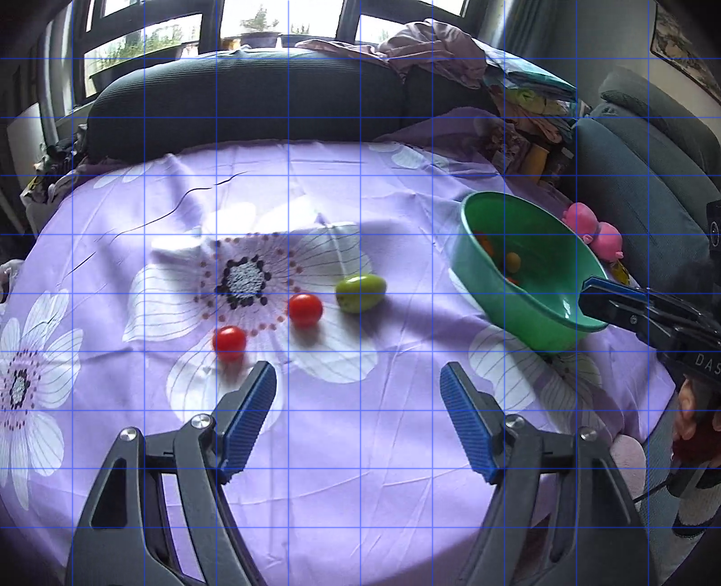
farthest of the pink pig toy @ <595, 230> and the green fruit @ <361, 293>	the pink pig toy
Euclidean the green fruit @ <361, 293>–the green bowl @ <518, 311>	5.0 in
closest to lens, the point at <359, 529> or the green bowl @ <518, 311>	the point at <359, 529>
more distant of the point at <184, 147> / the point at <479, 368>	the point at <184, 147>
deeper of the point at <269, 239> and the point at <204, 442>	the point at <269, 239>
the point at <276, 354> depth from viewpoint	7.9 in
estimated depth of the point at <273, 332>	8.3 in
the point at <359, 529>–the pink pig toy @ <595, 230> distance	27.0 in
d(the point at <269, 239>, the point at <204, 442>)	8.1 in
